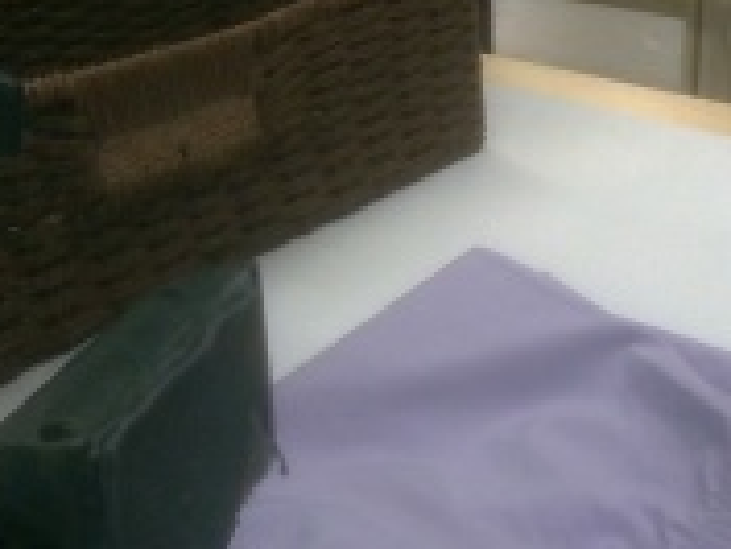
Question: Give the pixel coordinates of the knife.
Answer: I don't see the knife anywhere in the frame.

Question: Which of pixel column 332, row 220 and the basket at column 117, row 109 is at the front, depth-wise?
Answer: That would be the basket at column 117, row 109.

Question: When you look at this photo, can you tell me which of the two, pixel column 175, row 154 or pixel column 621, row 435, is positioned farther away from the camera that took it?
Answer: Pixel column 175, row 154 sits farther back.

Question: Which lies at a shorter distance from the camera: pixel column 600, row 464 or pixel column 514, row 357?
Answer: Pixel column 600, row 464, I think.

